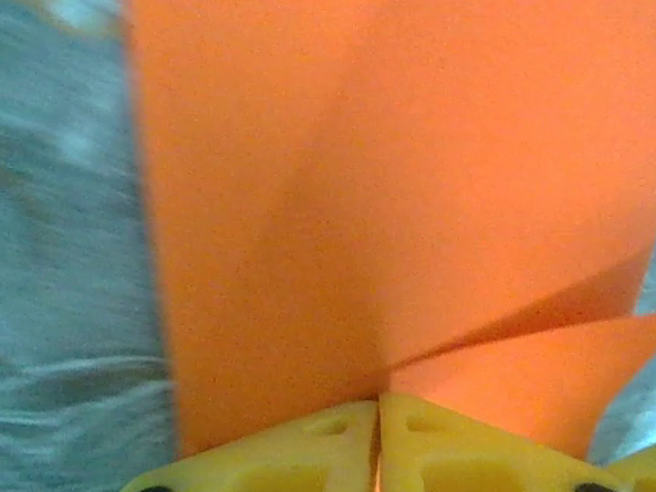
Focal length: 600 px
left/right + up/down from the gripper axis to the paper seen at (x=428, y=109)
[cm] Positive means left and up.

(-0.7, +5.0)

